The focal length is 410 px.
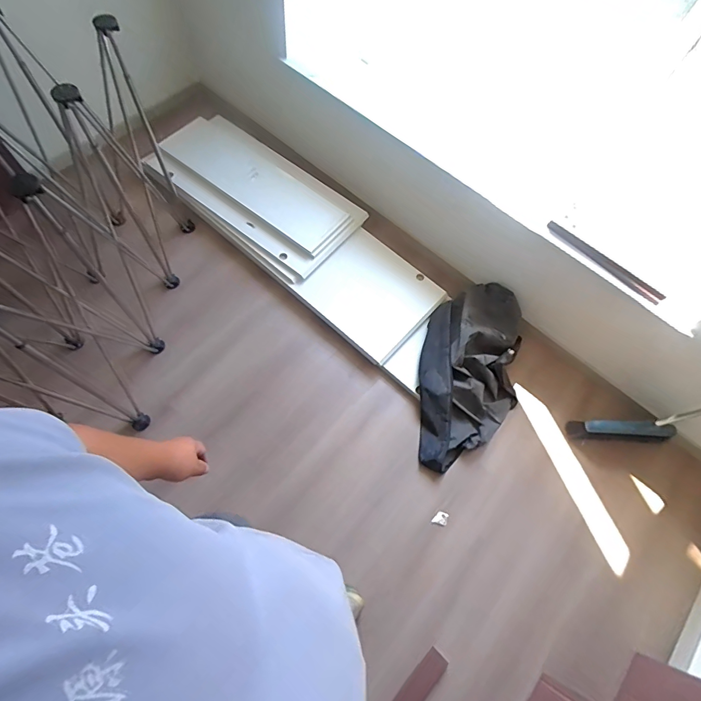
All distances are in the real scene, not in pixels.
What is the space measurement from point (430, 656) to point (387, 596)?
8.42 inches

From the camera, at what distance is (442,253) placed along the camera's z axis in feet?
8.873

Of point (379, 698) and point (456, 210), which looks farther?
point (456, 210)

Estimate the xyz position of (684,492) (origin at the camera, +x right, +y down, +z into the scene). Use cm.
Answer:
(130.7, 55.7, 164.0)

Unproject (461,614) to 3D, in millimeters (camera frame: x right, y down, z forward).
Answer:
(376, 892, 1418)

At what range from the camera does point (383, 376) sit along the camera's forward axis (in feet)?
5.674

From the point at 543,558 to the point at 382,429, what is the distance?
0.731m

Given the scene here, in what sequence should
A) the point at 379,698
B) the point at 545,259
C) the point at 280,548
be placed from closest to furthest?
the point at 280,548 → the point at 379,698 → the point at 545,259

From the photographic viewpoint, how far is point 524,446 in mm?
1652

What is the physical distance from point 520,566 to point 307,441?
886 mm

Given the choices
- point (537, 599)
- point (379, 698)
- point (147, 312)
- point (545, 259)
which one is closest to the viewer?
point (379, 698)

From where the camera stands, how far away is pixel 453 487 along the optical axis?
1.554 metres

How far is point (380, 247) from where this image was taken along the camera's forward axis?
1.948 m

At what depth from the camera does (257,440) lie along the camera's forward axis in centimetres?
157.2

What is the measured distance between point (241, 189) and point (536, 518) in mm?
1891

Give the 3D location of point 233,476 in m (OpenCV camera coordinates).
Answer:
(-0.423, 0.453, 1.490)

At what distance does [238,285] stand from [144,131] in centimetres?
90.5

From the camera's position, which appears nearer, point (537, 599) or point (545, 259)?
point (537, 599)

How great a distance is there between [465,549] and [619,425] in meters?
0.770

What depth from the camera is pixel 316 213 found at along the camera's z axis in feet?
6.380

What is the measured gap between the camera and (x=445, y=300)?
1.847 m

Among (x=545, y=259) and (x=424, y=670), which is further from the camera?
(x=545, y=259)

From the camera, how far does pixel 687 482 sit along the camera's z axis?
1.652m
